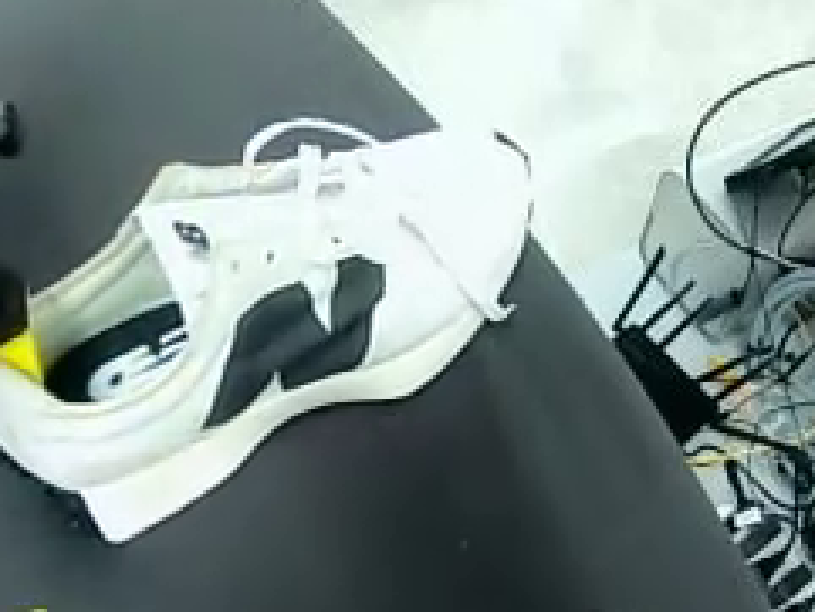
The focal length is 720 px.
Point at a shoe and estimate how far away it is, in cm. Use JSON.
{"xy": [272, 292], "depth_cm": 28.2}
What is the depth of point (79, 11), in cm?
58.6
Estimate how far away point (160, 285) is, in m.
0.321
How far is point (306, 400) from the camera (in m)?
0.328
